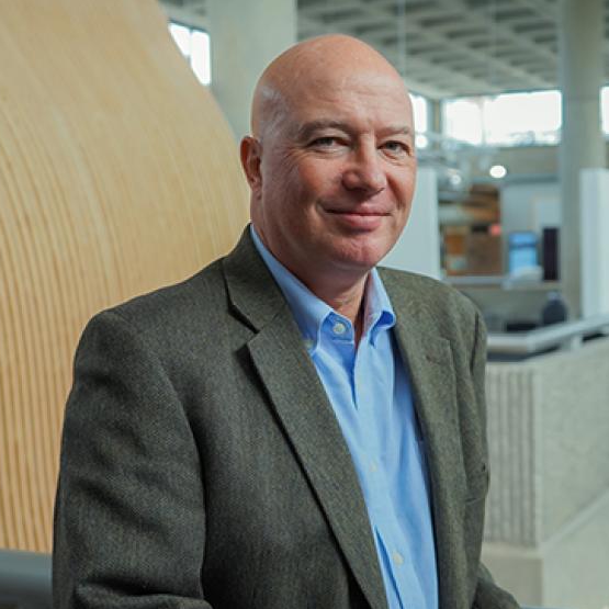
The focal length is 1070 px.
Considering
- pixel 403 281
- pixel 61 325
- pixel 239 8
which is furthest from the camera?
pixel 239 8

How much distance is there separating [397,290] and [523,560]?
11.6 feet

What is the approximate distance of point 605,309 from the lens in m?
7.05

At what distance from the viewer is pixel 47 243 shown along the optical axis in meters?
2.86

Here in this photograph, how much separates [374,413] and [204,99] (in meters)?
2.69

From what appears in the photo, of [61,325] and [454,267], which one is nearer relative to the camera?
[61,325]

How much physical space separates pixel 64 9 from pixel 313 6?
18.0 metres

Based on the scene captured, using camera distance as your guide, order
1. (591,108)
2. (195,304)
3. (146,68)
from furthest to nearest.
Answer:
(591,108) → (146,68) → (195,304)

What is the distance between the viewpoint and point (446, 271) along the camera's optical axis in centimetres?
2811

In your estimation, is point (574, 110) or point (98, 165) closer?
point (98, 165)

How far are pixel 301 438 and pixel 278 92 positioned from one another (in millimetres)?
407

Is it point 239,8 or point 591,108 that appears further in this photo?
point 591,108

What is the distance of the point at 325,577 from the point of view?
1178mm

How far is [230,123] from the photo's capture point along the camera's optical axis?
8.55 m

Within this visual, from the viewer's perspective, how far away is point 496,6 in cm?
2121

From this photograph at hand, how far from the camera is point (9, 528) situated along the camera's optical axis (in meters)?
2.82

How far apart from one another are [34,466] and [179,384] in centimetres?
183

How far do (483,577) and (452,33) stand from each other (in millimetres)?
23646

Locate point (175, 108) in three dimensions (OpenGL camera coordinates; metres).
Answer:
(-0.43, 0.65, -3.54)

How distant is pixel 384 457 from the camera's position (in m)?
1.30

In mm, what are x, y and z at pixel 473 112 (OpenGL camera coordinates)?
(5506, 6255, -34757)

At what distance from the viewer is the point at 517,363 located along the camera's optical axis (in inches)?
187

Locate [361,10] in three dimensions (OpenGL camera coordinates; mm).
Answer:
(1131, 5823, -21193)
